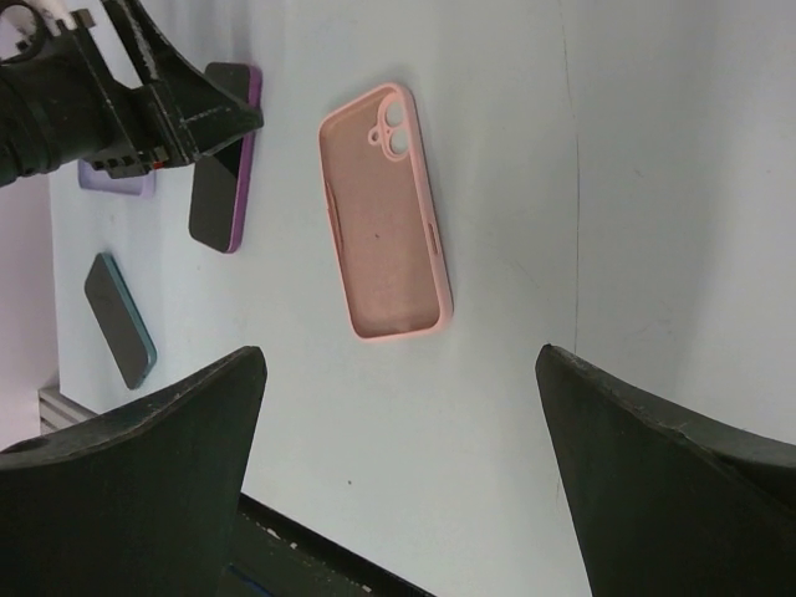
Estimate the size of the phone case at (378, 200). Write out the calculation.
Actual size ≈ 15.3 cm
Edges: (359, 98), (405, 335)
Size in pixels = √((405 − 359)² + (335 − 98)²) = 241 px
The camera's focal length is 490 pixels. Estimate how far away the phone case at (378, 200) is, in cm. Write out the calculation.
Depth = focal length × actual size / size in pixels = 490 × 15.3 / 241 = 31.1 cm
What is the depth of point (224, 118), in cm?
34.1
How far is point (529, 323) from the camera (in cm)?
25.9
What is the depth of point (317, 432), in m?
0.362
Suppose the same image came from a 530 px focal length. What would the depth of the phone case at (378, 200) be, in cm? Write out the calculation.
Depth = focal length × actual size / size in pixels = 530 × 15.3 / 241 = 33.6 cm
